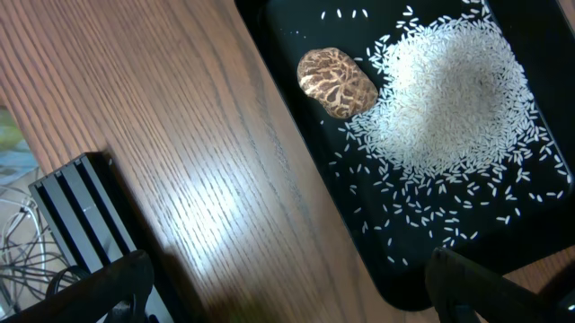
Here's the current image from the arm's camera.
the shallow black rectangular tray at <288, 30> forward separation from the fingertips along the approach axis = 19.0 cm
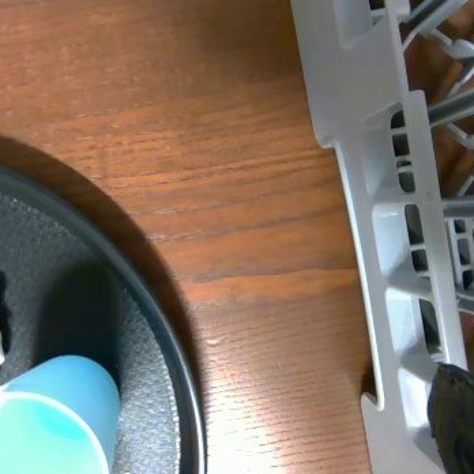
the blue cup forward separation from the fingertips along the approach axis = 12.1 cm
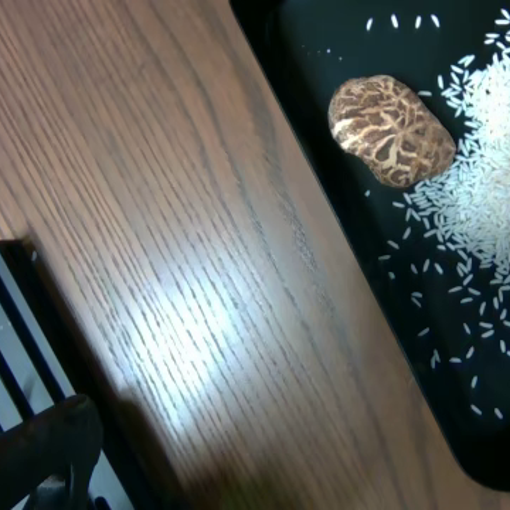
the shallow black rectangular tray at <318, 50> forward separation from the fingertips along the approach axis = 18.9 cm
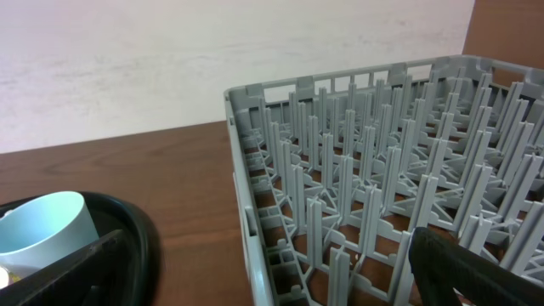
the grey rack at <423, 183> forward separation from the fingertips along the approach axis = 13.6 cm
